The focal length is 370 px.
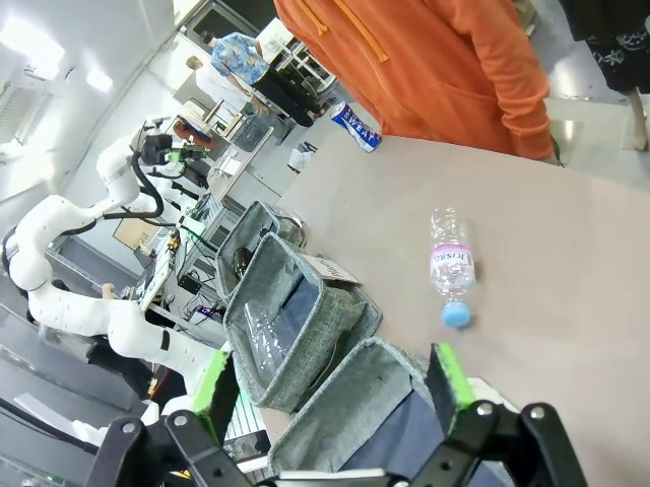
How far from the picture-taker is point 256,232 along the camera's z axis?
3.491ft

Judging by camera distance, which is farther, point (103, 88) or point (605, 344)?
point (103, 88)

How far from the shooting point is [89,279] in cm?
461.5

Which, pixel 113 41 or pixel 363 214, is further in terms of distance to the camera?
pixel 113 41

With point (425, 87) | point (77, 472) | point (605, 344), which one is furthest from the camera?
point (77, 472)

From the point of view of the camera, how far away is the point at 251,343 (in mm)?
708

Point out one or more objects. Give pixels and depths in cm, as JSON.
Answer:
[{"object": "blue can", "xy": [354, 127], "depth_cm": 80.6}, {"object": "Can basket", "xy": [335, 390], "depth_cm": 41.4}]

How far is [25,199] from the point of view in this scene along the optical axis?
130.47 inches

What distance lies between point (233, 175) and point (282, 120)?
259.7 centimetres

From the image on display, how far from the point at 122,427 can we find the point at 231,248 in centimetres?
99.7

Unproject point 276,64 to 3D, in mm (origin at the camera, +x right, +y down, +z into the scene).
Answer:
(-661, -2543, 4523)

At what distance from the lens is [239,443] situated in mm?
742

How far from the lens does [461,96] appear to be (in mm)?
623

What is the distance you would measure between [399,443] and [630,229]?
0.354 meters

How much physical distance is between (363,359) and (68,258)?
18.520 feet

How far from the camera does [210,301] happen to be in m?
2.538

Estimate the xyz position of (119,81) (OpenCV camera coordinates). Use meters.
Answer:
(-2.911, -2.394, 4.218)

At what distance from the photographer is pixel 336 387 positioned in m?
0.412
